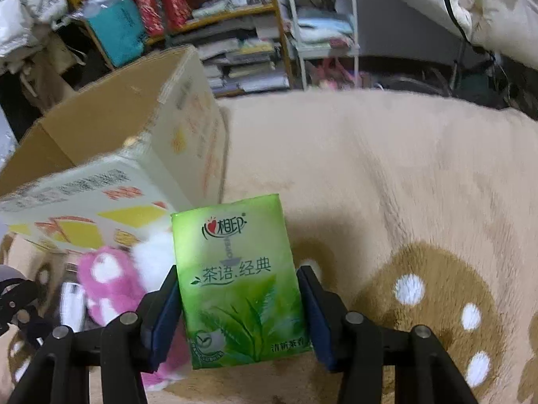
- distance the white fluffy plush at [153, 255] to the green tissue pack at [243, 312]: 7.8 cm
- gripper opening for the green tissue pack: 4.9 cm
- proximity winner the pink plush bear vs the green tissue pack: the green tissue pack
